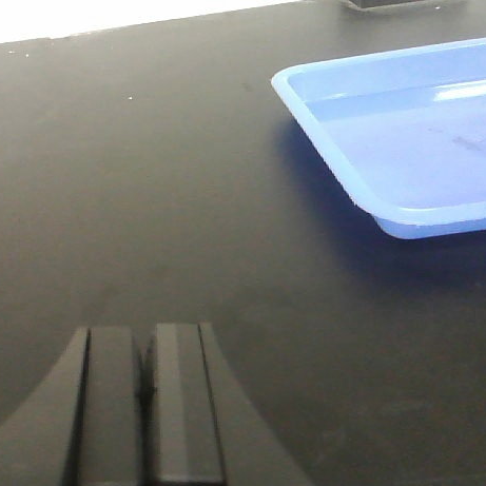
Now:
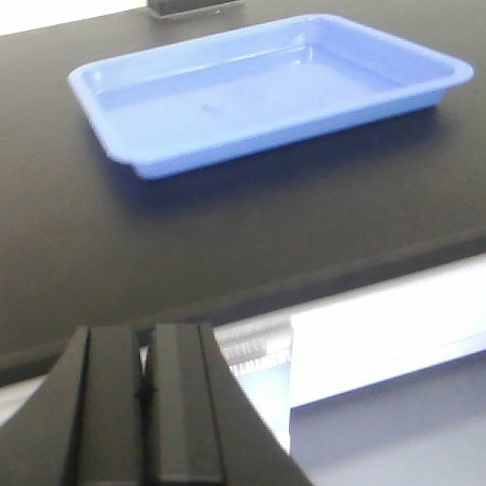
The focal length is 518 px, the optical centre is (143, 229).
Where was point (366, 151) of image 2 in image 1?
out of view
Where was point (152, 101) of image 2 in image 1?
[376, 120]
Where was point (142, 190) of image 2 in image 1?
[391, 250]
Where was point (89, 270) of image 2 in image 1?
[329, 372]
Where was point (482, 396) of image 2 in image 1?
out of view
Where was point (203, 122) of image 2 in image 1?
[459, 159]
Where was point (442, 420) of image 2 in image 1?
out of view
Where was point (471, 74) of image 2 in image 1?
out of view
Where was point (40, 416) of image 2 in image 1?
on the gripper
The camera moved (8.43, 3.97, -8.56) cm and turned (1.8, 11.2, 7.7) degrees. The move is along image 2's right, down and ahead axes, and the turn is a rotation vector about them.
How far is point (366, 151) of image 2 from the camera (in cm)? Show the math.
Match in image 1: out of view, so can't triangulate
Depth ≈ 42.1 cm
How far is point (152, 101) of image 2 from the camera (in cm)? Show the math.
Match in image 1: (376, 120)
Lens distortion: small
Without the rotation = (376, 120) rotated by (-1.8, -11.2, -7.7) degrees = (248, 121)
Parallax in x = 248 - 152 = 96 px
Pixels from centre = 248 - 143 = 105 px
Depth = (focal length × move right - pixels from centre × move ahead) / parallax = (518 × 8.43 - 105 × (-8.56)) / 96 = (4366.74 - (-898.8)) / 96 = 5265.54 / 96 = 54.8 cm
